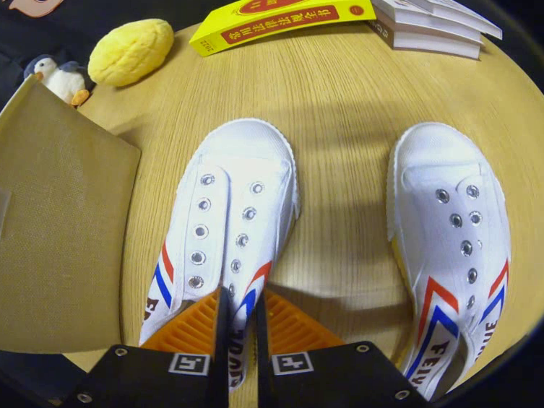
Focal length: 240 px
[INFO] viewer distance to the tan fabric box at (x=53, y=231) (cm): 11.9
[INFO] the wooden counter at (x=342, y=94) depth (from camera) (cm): 19.0
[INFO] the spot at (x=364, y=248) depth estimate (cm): 14.8
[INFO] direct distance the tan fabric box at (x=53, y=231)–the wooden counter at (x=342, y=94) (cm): 27.6
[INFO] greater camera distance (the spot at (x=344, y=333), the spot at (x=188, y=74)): spot at (x=188, y=74)
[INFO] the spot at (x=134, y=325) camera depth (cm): 15.7
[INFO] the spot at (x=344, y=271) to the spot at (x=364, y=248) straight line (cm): 2.1
